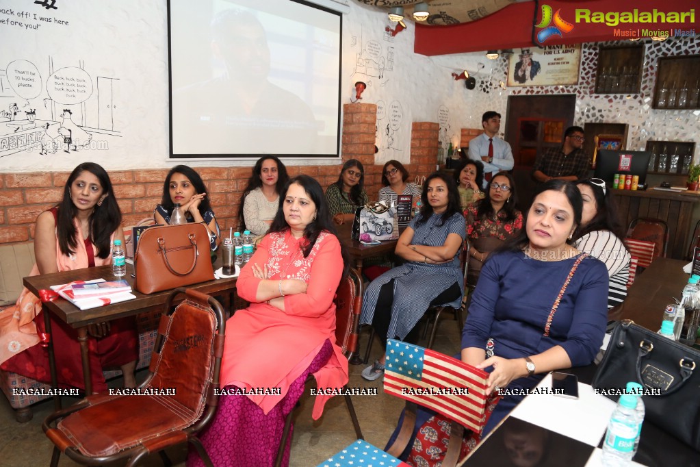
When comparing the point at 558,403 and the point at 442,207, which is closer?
the point at 558,403

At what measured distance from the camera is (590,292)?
5.80 ft

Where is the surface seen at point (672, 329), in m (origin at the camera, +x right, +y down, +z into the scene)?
(1.08, 0.32, 1.61)

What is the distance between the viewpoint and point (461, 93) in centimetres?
747

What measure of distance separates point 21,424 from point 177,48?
2.61 m

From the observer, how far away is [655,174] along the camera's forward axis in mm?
6555

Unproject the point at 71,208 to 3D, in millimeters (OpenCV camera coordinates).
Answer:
(-1473, -132, 2562)

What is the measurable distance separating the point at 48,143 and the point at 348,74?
9.66ft

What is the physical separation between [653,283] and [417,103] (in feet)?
13.0

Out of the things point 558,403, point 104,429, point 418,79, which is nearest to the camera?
point 558,403

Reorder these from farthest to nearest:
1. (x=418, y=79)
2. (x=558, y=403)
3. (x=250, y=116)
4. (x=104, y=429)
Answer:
(x=418, y=79), (x=250, y=116), (x=104, y=429), (x=558, y=403)

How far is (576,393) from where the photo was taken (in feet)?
4.68

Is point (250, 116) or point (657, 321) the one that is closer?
point (657, 321)

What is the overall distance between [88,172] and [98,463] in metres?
1.62

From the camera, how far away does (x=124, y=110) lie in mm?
3328

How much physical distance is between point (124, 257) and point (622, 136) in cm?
669

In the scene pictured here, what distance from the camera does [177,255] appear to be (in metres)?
2.25

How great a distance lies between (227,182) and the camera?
4.03 meters

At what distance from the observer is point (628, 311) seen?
2225 mm

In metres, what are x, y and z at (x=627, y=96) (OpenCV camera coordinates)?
(3.80, -1.87, 6.62)

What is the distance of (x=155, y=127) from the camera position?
139 inches

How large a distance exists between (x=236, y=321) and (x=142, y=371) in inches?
51.1

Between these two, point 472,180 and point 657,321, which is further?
point 472,180
